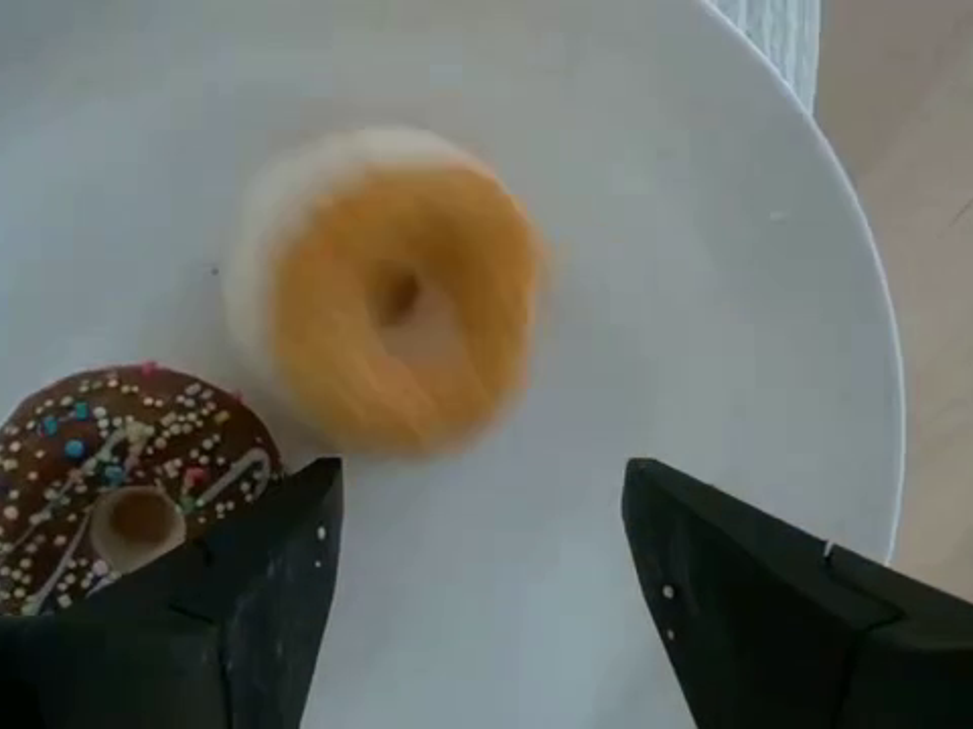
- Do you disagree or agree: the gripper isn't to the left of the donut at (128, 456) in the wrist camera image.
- Agree
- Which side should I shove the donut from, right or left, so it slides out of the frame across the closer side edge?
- Right
